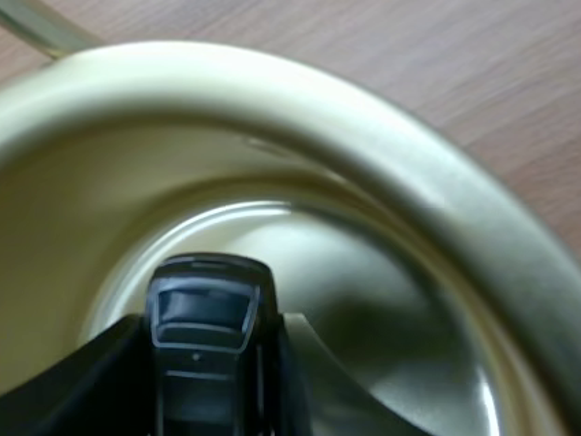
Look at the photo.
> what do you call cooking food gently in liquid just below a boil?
simmering
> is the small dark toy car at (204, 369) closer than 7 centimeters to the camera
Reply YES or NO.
NO.
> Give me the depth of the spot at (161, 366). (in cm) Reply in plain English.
Close to 10.4 centimeters.
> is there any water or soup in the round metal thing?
no, none
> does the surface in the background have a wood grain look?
yes, it does
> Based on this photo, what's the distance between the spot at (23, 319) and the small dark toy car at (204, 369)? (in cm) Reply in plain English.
Approximately 6.5 centimeters.
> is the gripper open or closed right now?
it looks partly closed, with something dark held between its jaws.
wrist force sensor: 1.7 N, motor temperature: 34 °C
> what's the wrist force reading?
1.7 N
